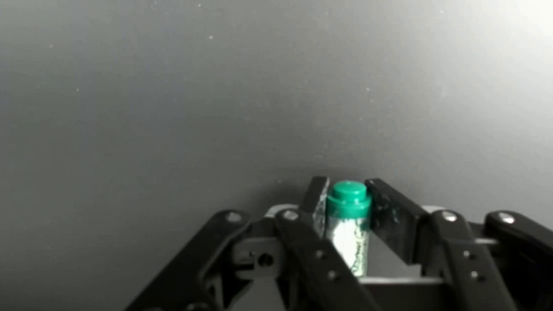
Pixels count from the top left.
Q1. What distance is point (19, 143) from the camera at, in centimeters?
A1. 17.8 cm.

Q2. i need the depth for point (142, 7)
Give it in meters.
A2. 0.165 m.

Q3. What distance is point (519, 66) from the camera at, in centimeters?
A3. 16.8 cm.

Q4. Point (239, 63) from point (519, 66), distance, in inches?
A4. 5.1 in.

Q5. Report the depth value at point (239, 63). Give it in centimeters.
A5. 17.0 cm.

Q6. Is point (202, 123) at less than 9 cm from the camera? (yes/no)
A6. No.

